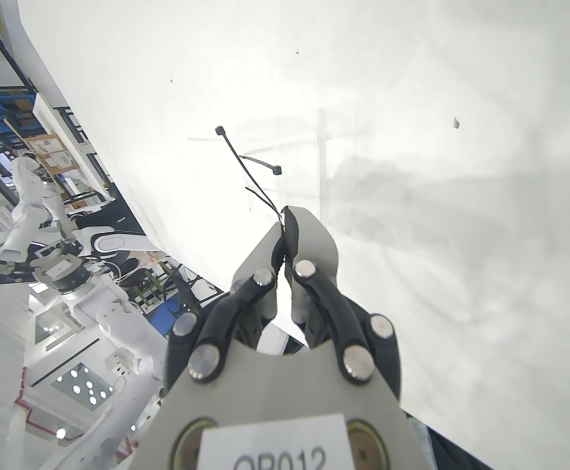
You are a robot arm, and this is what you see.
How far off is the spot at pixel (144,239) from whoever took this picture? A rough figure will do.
67 in from the camera.

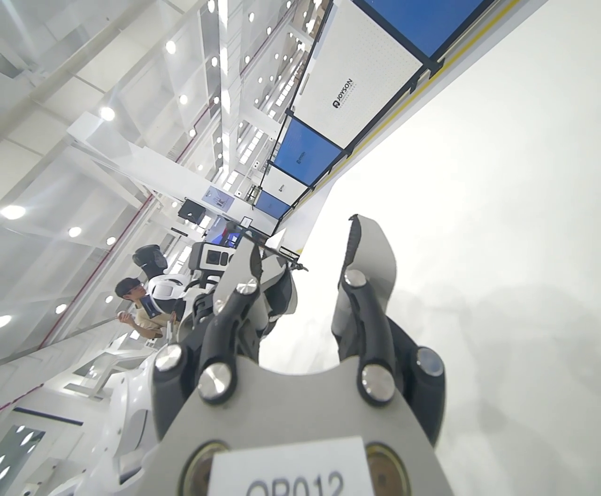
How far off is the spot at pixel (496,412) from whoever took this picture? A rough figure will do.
5 in from the camera.

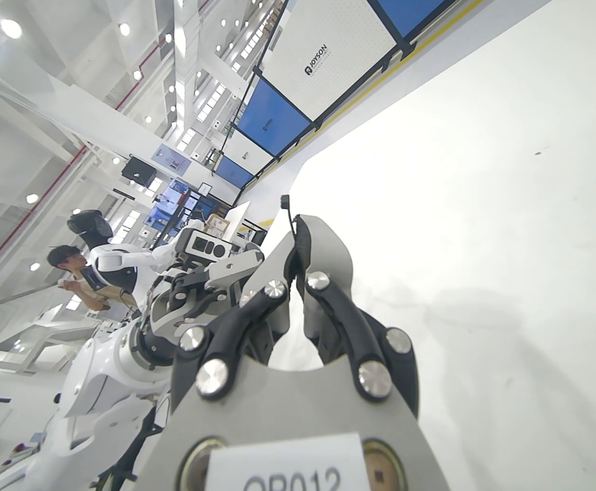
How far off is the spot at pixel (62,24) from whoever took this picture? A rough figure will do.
122 in from the camera.

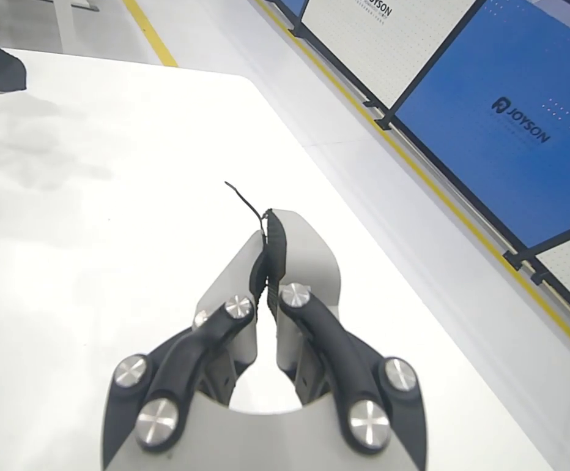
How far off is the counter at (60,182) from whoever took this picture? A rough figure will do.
12 in from the camera.

